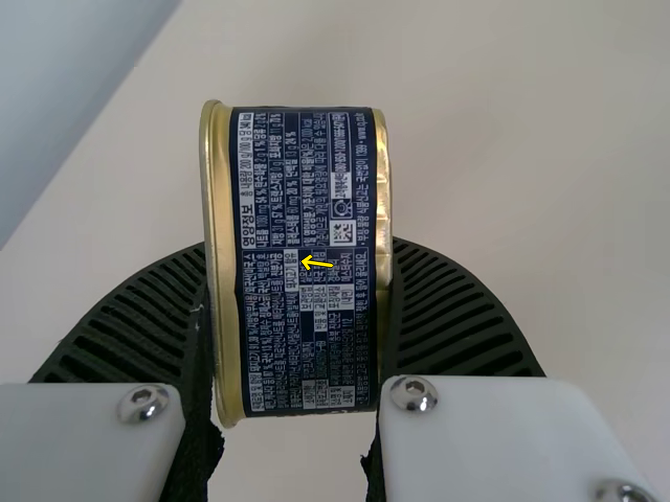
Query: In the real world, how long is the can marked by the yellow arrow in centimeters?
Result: It comes to about 8.1cm.
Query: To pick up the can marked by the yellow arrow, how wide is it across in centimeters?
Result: Probably around 4.7cm.
